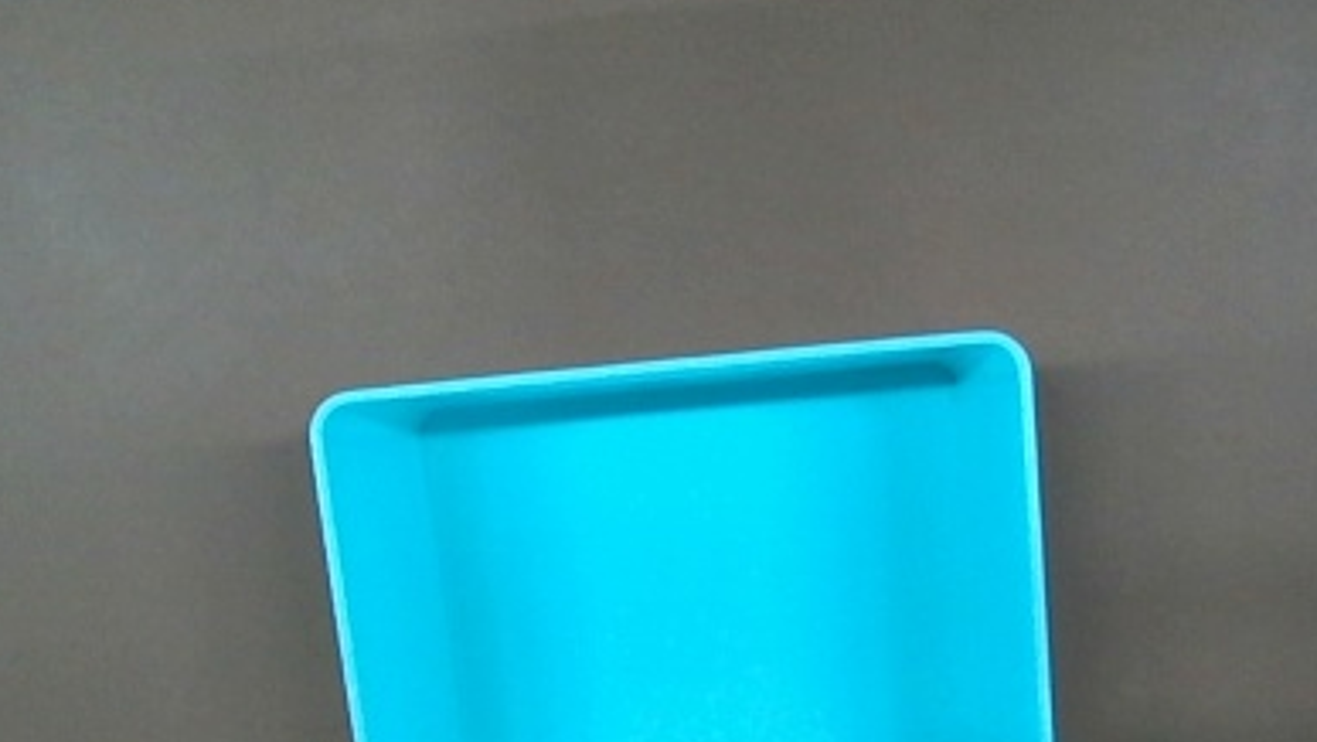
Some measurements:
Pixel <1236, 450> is 0.0 cm above the table.
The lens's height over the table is 51.8 cm.
